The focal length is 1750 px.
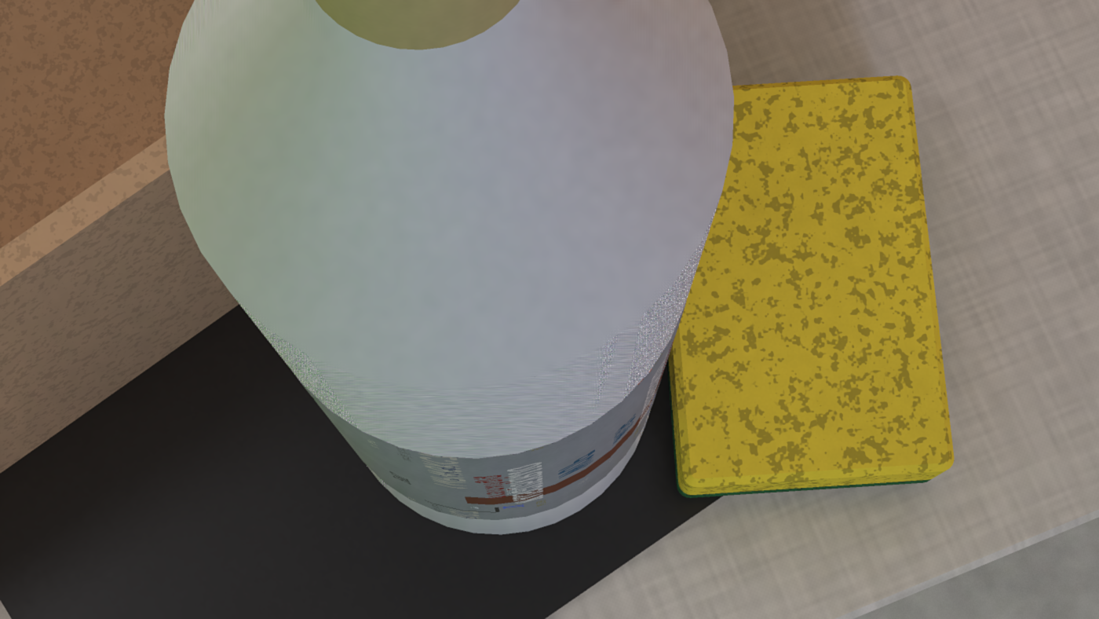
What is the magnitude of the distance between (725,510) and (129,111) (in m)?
0.21

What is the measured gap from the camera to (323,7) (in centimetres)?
20.5

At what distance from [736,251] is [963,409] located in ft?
0.27

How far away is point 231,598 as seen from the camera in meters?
0.48

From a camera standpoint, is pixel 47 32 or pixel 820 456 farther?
pixel 47 32

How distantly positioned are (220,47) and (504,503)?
0.19 m

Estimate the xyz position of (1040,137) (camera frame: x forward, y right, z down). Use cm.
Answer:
(51.4, 14.5, -5.1)

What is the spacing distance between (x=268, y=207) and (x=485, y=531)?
0.25m

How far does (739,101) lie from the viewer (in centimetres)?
48.5

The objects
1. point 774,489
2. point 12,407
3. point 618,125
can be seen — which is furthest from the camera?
point 774,489

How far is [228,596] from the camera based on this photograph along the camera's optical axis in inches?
19.02

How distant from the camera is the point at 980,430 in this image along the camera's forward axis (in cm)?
49.5

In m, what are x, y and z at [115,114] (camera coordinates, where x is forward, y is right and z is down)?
(0.514, -0.128, -0.057)

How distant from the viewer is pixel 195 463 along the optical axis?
0.49 m

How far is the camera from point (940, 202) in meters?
0.51

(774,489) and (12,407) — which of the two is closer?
(12,407)

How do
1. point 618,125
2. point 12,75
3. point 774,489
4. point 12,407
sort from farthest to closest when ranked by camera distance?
point 12,75 > point 774,489 > point 12,407 > point 618,125

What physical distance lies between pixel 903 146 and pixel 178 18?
0.22 m

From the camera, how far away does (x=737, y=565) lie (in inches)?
19.18

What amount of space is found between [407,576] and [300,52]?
0.28 metres

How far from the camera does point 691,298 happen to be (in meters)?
0.47

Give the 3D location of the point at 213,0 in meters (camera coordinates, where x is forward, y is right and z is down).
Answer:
(0.257, -0.049, -0.045)
